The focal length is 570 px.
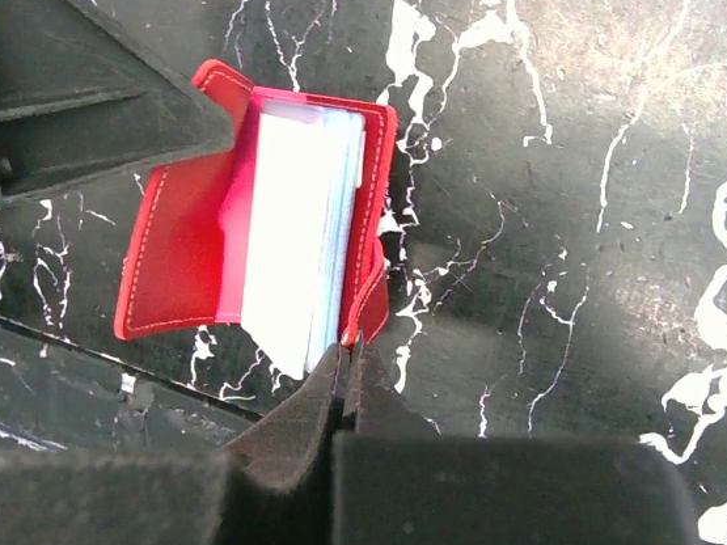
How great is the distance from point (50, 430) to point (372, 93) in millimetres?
260

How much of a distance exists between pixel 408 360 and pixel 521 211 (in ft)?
0.267

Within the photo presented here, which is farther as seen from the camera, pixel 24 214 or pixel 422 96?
pixel 24 214

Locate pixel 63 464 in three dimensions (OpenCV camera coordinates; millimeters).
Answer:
(-18, 11, 34)

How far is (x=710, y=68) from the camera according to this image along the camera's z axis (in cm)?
19.6

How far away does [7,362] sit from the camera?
1.059ft

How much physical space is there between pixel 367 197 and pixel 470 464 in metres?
0.165

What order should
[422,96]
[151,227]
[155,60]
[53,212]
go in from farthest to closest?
[53,212] → [422,96] → [151,227] → [155,60]

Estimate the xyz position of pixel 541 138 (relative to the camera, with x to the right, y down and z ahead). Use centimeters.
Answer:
(6.8, -5.1, 21.6)

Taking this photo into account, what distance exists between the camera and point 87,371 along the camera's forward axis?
307mm

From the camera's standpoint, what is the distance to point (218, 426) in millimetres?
291

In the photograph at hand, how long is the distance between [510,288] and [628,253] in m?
0.047

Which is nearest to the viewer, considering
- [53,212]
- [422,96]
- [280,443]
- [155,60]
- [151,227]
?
[280,443]

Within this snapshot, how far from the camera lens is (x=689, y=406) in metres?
0.222

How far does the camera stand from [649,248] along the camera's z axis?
21.3cm

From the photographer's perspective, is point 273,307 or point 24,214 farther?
point 24,214

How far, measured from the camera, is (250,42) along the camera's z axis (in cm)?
23.9

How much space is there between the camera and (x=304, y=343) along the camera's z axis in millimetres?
207

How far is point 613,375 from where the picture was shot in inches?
8.96

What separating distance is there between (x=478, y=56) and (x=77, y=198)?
0.199 meters

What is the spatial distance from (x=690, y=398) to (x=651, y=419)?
0.057 feet

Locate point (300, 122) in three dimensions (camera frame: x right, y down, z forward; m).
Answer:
(-0.022, -0.053, 0.202)

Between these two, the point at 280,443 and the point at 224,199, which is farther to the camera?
the point at 224,199
